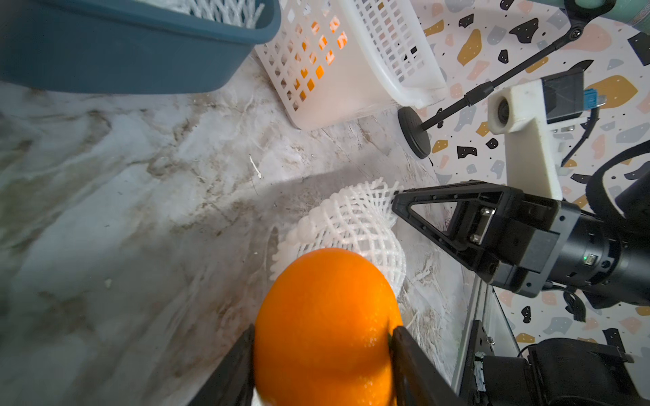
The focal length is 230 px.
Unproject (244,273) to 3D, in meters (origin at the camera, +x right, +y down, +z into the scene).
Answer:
(-0.049, 0.037, 0.145)

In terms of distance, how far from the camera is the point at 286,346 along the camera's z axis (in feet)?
0.253

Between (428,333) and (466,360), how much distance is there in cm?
11.1

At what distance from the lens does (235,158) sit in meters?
0.165

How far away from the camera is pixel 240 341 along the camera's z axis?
8.5cm

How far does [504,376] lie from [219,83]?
463mm

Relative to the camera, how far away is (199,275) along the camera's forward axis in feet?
0.416

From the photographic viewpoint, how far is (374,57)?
5.03 inches

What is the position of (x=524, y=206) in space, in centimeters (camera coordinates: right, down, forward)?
(14.5, -0.3, 16.3)

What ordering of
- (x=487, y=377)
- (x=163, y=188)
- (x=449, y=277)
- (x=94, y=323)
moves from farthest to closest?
(x=449, y=277) → (x=487, y=377) → (x=163, y=188) → (x=94, y=323)

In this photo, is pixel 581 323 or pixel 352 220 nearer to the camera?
pixel 352 220

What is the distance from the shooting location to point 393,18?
1.006 feet

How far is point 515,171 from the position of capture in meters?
0.186

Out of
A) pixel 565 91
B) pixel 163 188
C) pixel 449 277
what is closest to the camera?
pixel 163 188

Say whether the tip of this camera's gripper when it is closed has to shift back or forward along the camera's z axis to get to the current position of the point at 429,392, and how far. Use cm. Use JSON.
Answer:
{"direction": "back", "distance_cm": 3.4}

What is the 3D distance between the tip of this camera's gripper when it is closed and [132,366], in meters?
0.083

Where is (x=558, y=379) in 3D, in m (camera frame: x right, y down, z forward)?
(0.283, 0.187, 0.269)

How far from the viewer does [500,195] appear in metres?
0.165

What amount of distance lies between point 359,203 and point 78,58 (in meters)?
0.159

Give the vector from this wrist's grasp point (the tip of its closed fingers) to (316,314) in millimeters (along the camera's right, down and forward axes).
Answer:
(-2, -17, -16)

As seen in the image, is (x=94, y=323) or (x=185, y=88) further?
(x=185, y=88)

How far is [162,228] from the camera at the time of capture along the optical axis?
0.121 m

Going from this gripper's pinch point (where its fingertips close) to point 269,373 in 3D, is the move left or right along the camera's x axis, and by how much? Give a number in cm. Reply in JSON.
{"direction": "left", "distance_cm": 1.7}

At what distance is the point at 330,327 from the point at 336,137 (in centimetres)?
22.8

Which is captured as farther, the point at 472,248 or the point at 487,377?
the point at 487,377

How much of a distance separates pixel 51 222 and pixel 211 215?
0.064 meters

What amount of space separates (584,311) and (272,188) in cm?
72.0
